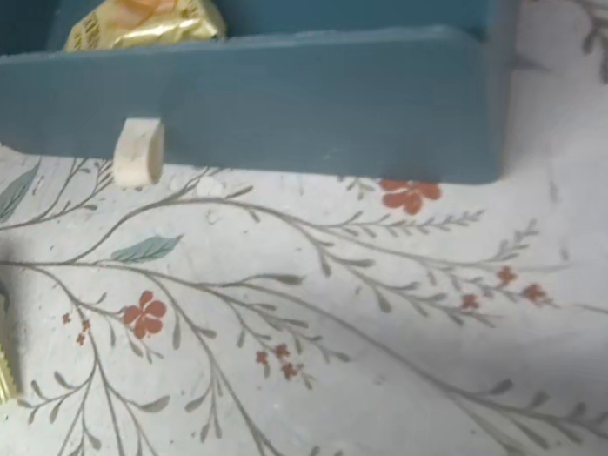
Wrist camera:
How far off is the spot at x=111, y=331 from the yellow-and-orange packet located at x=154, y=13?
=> Taking depth into account, the yellow-and-orange packet located at x=154, y=13 and the spot at x=111, y=331 are 10.7 cm apart.
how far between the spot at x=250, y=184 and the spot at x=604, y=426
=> The spot at x=250, y=184 and the spot at x=604, y=426 are 10.4 cm apart.
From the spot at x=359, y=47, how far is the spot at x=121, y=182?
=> Going straight from the spot at x=359, y=47 to the spot at x=121, y=182 covers 8.1 cm.
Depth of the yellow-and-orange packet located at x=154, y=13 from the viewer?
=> The distance from the camera to the yellow-and-orange packet located at x=154, y=13 is 20.2 cm.
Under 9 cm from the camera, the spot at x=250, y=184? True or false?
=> False
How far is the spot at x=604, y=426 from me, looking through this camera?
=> In camera coordinates, the spot at x=604, y=426 has a depth of 15.7 cm.
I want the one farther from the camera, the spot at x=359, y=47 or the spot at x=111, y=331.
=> Of the spot at x=359, y=47 and the spot at x=111, y=331, the one farther from the camera is the spot at x=111, y=331.
